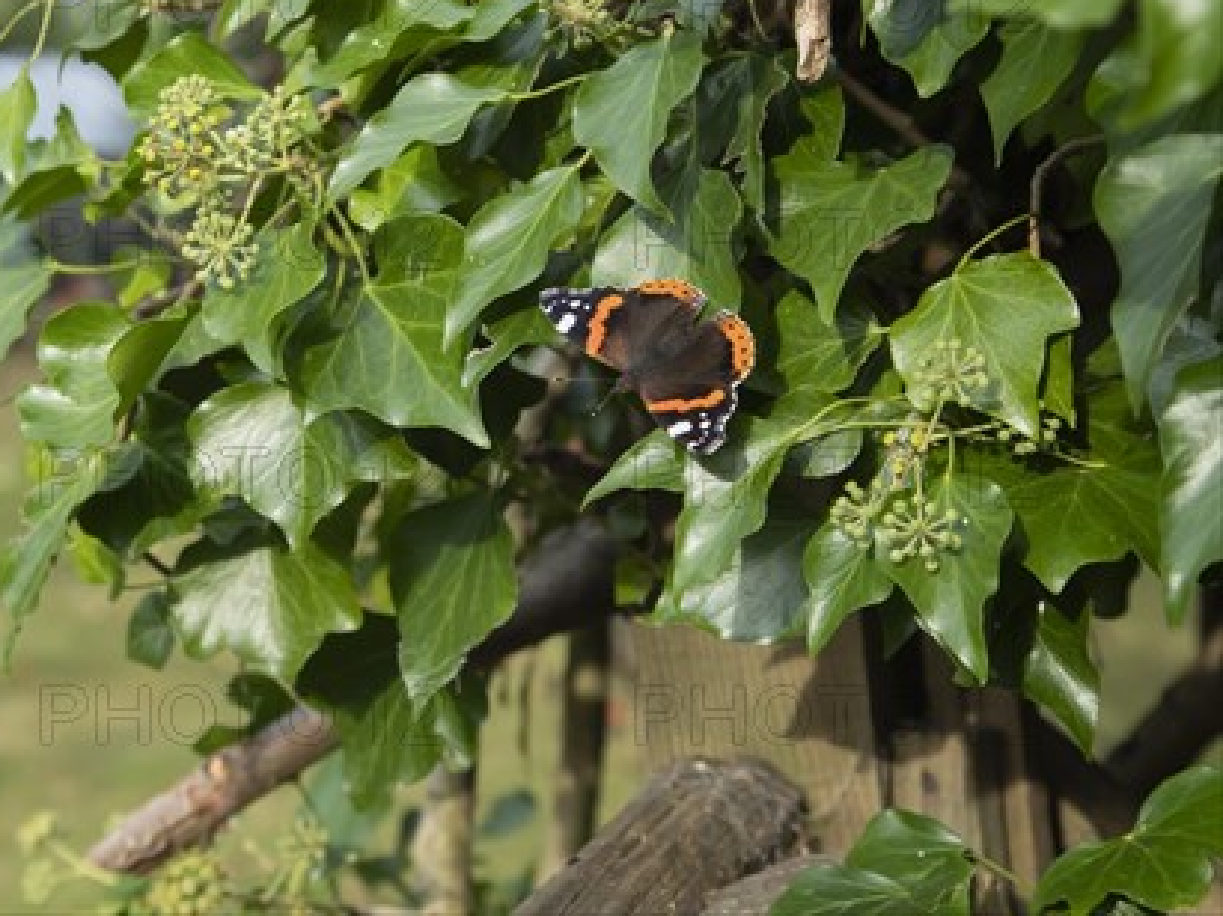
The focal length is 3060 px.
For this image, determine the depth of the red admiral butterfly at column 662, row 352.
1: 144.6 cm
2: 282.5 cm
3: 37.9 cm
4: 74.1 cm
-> 4
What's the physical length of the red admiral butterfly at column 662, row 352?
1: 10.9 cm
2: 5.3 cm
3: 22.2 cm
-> 2
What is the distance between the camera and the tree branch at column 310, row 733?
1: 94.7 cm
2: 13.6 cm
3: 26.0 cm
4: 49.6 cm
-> 1
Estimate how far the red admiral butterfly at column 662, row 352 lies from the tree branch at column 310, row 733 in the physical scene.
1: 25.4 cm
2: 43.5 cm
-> 1
